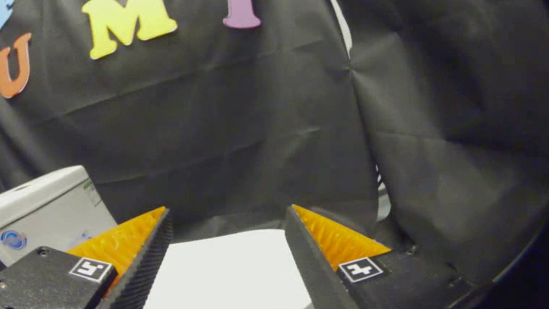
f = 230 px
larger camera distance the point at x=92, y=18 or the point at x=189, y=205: point at x=189, y=205
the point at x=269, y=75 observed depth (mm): 938
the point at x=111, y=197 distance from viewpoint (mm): 914
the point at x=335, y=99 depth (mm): 947
